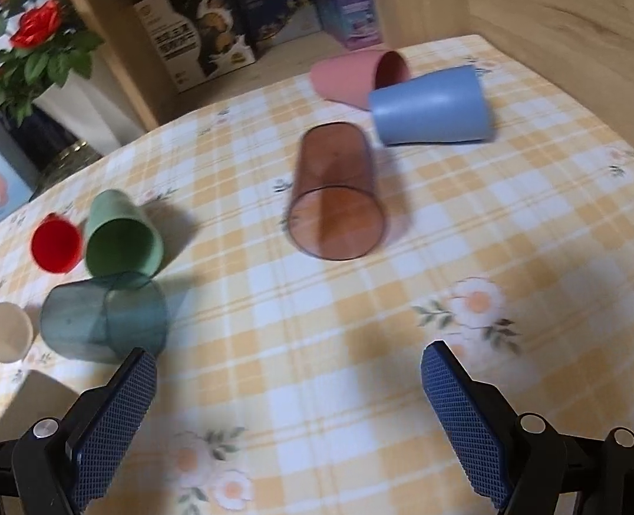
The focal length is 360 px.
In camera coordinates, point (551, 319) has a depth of 19.7 centimetres.
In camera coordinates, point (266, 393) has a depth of 21.6 centimetres.
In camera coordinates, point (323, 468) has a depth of 18.0 centimetres.
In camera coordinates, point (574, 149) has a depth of 27.9 centimetres.
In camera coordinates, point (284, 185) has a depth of 33.8 centimetres.
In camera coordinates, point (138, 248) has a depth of 32.0 centimetres.
